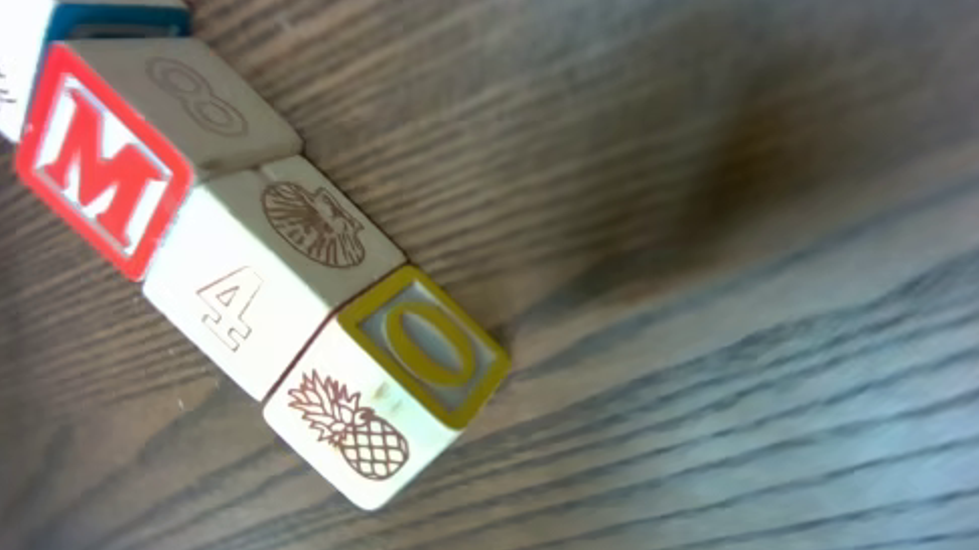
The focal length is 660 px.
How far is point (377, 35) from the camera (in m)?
0.12
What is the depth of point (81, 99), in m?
0.11
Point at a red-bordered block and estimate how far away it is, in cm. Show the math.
Pixel: (99, 164)
Edges: (34, 103), (167, 226)
Size in the image = sqrt((167 - 34)**2 + (226 - 103)**2) = 181 px
Real size ~ 3.0 cm
Depth = focal length * real size / size in the image = 660 * 3.0 / 181 = 10.9 cm
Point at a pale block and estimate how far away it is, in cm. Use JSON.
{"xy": [274, 250], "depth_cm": 11.1}
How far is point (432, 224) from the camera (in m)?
0.13
